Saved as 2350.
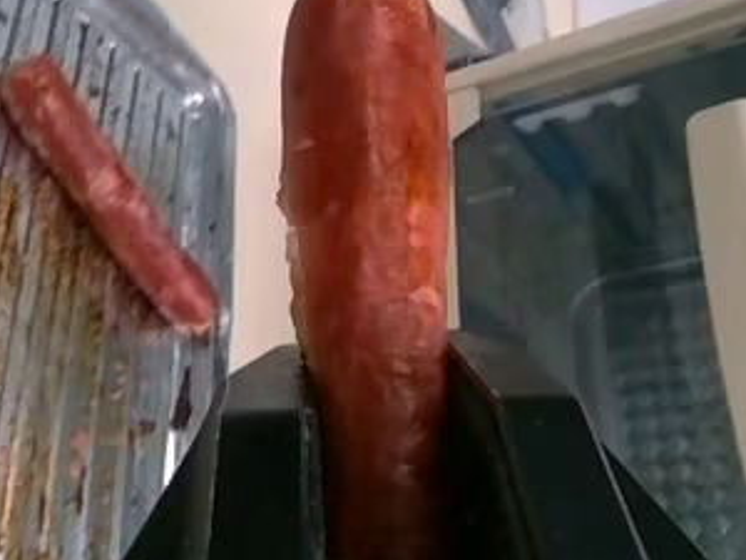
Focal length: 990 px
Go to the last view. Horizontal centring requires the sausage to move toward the right.
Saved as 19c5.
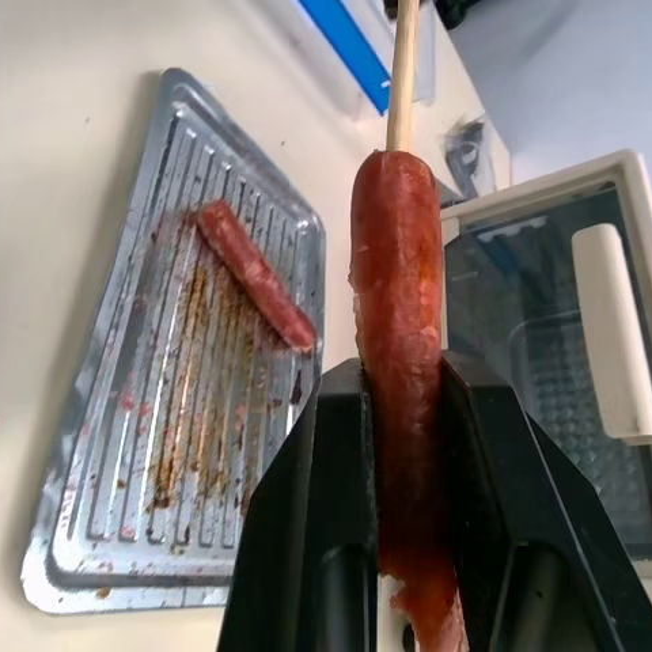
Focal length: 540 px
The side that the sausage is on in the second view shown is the left.
